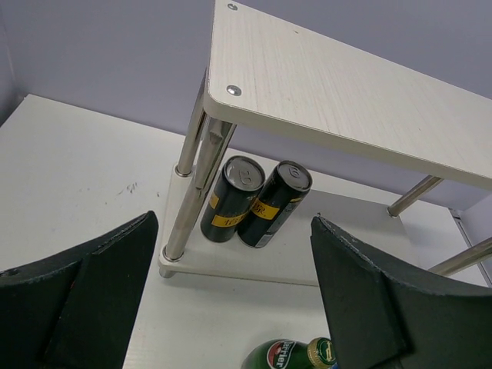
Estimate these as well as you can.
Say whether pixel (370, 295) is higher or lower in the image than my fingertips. Pixel (370, 295) is lower in the image.
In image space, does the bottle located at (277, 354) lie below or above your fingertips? The bottle located at (277, 354) appears below the fingertips in the image.
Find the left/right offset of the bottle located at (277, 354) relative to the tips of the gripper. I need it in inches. It's 1.8 inches right.
